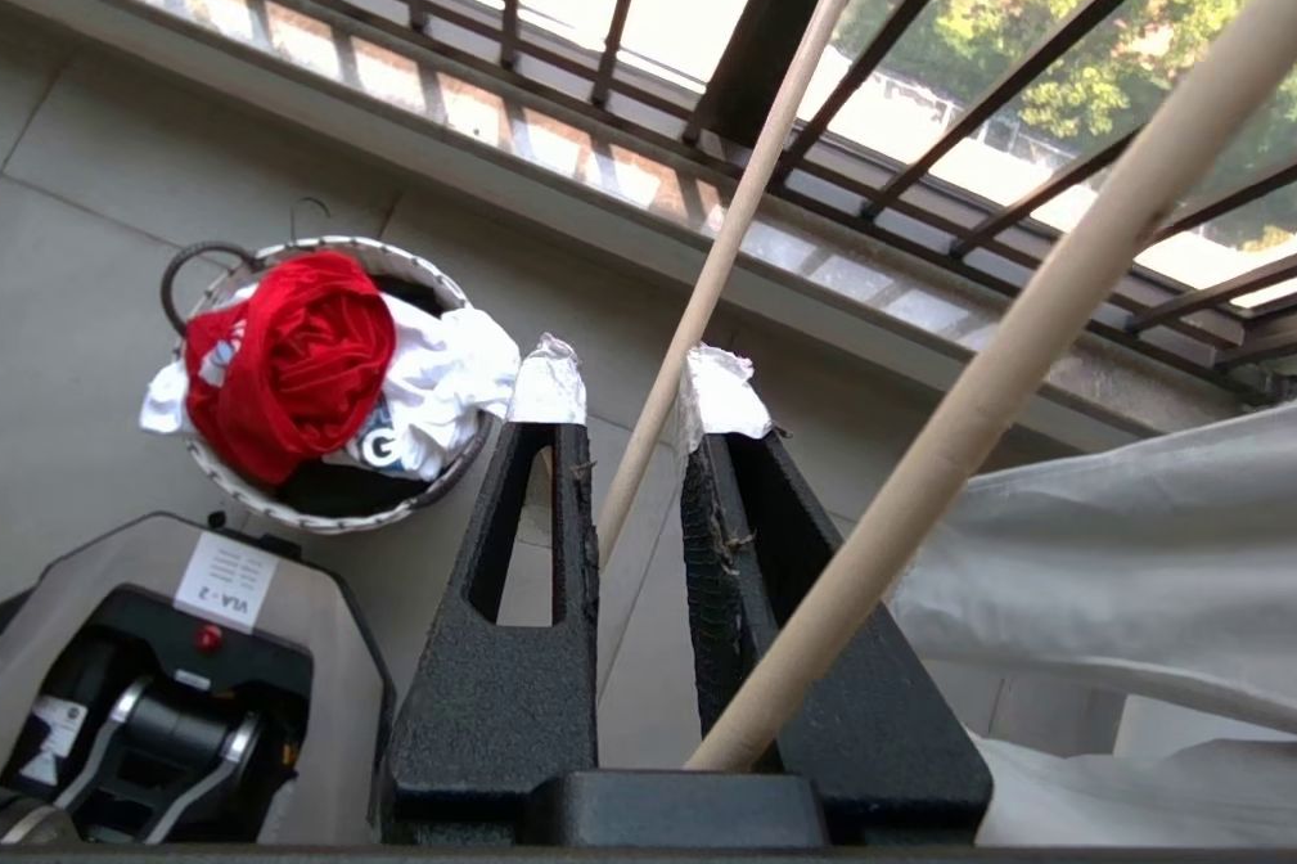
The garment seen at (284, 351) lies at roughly 89.6 cm from the camera.
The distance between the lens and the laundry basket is 103.7 cm.
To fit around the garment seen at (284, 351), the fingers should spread 24.9 cm.
